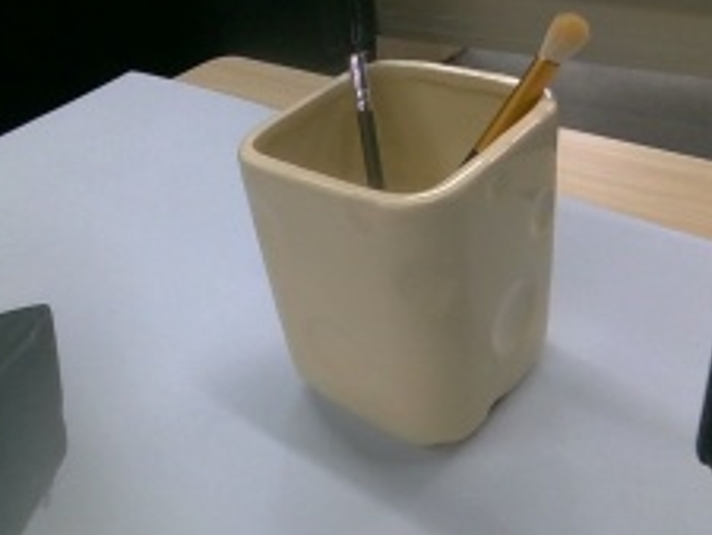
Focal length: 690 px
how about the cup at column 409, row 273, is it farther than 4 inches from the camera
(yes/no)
yes
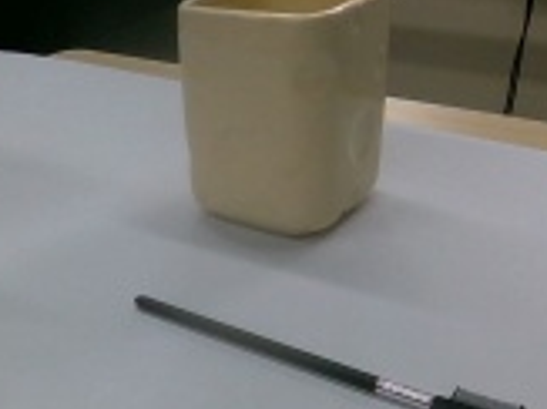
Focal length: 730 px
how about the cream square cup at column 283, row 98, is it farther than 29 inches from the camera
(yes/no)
no
